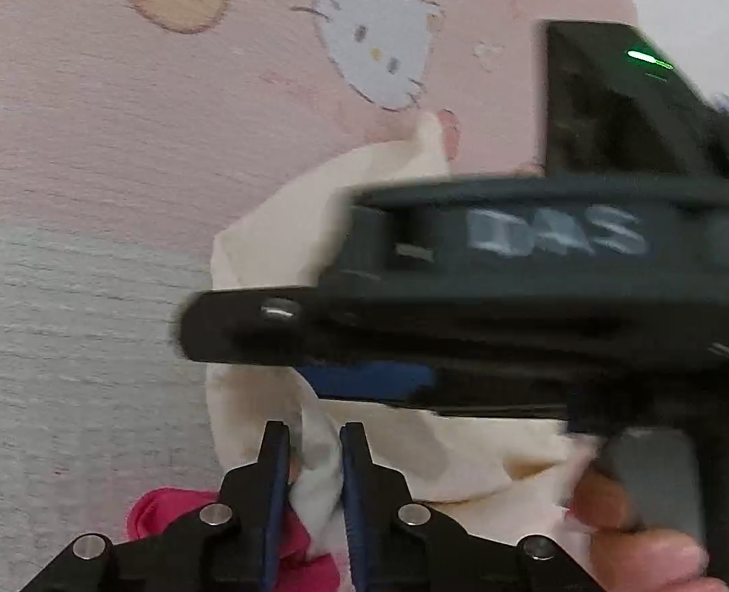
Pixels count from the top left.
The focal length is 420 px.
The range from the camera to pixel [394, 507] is 84mm.
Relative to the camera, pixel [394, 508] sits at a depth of 84mm.
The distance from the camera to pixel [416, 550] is 71mm.
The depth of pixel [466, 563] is 63mm.
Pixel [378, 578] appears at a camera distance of 63mm.
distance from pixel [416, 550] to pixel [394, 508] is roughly 14mm
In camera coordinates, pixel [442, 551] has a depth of 67mm.
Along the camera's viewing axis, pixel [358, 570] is 69mm out.
